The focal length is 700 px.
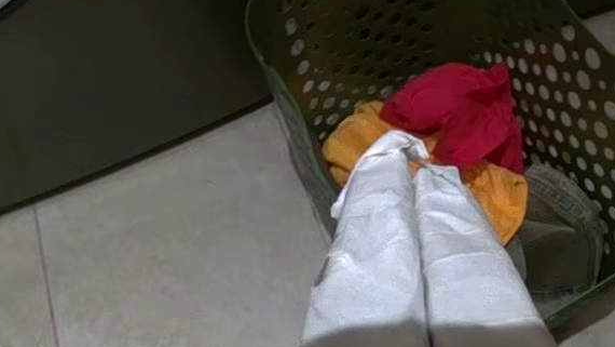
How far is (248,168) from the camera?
2.898 ft

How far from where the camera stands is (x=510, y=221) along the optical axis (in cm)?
68.4

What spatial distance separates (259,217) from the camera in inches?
33.39

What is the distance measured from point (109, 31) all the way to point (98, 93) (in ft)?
0.287

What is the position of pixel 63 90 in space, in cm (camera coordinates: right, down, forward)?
(-25.6, -8.7, 75.3)

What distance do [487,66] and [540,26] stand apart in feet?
0.446

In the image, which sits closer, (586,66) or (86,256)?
(586,66)

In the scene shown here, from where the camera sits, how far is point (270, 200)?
857 mm

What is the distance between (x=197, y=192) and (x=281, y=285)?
0.540 feet

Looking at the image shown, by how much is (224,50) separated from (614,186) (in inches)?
17.36

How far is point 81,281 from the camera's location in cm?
83.7

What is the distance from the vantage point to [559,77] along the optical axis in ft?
2.111

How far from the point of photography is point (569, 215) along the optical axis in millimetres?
669

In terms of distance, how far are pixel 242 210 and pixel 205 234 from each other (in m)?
0.052

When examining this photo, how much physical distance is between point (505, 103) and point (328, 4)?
21.1 cm

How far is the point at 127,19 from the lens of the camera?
714 mm

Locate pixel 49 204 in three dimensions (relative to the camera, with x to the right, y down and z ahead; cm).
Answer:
(-32.3, 4.0, 89.1)

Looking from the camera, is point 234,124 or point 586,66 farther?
point 234,124

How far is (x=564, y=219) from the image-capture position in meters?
0.671

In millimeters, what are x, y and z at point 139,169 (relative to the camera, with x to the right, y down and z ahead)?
(-212, -5, 902)
